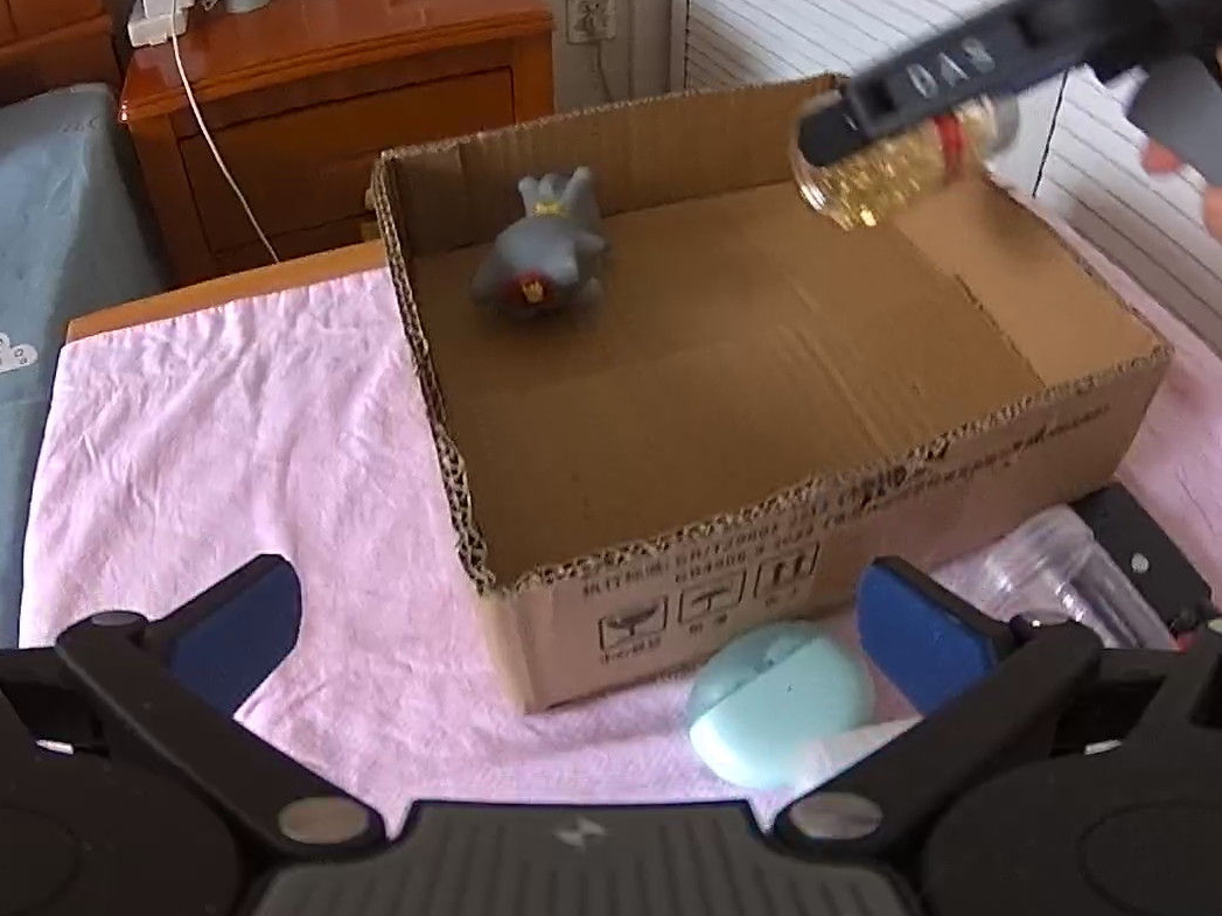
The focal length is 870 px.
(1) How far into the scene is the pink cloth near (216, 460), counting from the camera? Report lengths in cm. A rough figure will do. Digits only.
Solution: 34
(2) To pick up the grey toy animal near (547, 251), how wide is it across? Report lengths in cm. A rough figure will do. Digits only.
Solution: 5
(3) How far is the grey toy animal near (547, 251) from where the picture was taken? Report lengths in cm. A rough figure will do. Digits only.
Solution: 35
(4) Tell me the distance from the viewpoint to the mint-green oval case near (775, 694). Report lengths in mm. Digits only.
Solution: 239
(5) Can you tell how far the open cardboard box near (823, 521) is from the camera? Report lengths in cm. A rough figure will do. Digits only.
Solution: 23
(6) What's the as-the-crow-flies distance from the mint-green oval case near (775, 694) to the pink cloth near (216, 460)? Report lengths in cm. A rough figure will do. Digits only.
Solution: 24
